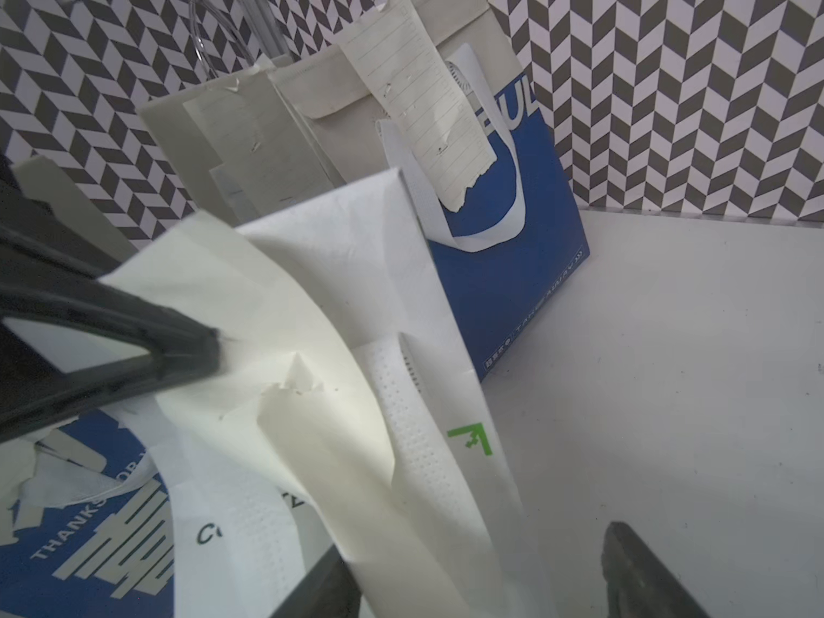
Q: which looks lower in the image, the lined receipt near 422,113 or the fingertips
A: the fingertips
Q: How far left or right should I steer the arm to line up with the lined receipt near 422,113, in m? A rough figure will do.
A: 0.03 meters to the left
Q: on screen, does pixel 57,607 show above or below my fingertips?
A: below
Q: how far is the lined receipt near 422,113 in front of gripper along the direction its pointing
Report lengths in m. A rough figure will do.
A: 0.27 meters
